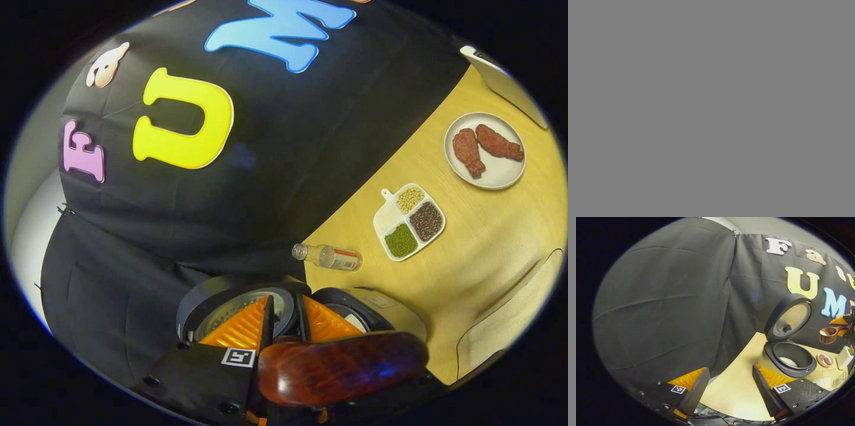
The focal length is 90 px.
Question: How far from the round black rice cooker at pixel [791, 359] is the spot at pixel [745, 301]? I need it in centimetres.
Answer: 66.9

Question: What's the depth to the spot at pixel [749, 277]? I need it in centimetres.
Answer: 71.5

Question: Give me the depth of the round black rice cooker at pixel [791, 359]. I need it in centimetres.
Answer: 33.4

Question: Judging from the image, how far is the spot at pixel [802, 318] from the spot at pixel [684, 300]? I need it in centimetres.
Answer: 68.8

Question: Estimate depth: the spot at pixel [799, 359]. I need it in centimetres.
Answer: 27.7

